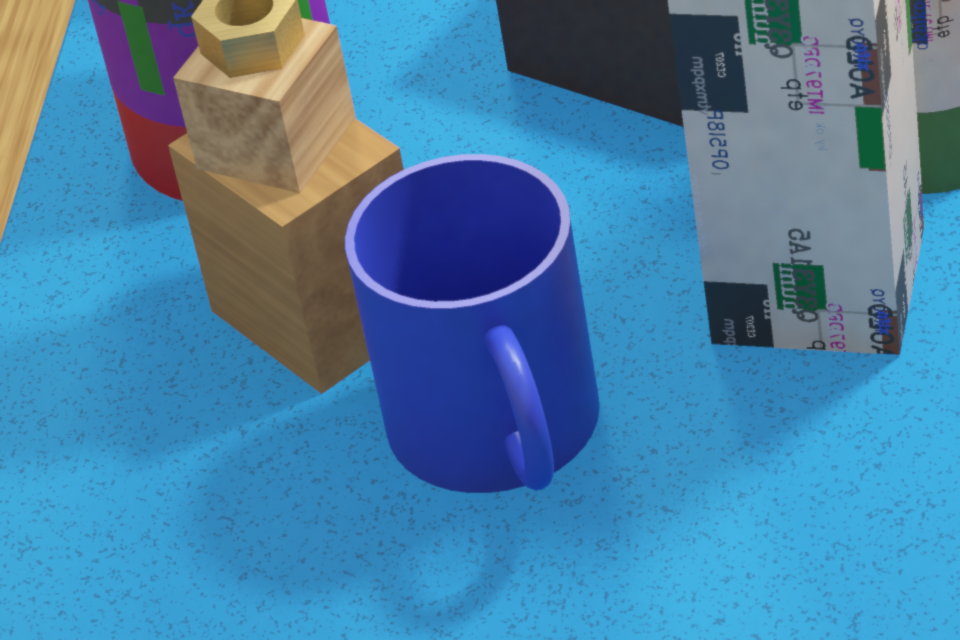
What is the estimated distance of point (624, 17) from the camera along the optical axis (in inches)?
52.00

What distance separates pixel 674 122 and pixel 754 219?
0.144 meters

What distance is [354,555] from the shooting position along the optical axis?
1.205m

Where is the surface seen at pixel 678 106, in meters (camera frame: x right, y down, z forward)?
(0.076, -0.082, 1.337)

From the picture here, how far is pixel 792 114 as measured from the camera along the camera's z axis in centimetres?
117.0

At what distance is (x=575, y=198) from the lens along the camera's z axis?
1323 mm

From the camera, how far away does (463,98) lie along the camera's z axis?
4.511 ft

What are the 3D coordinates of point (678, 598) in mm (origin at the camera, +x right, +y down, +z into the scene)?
(67, 93, 1171)

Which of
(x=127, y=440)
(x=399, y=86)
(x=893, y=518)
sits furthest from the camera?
(x=399, y=86)

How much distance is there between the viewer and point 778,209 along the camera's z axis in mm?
1202

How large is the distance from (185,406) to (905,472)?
26.4 cm

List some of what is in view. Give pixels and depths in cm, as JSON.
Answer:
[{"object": "mug", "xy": [482, 357], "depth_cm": 117.3}]

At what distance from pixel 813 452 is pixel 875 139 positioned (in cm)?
11.5

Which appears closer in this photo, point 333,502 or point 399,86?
point 333,502

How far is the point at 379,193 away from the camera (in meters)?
1.203

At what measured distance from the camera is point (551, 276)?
3.835 feet

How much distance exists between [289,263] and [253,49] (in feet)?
0.256
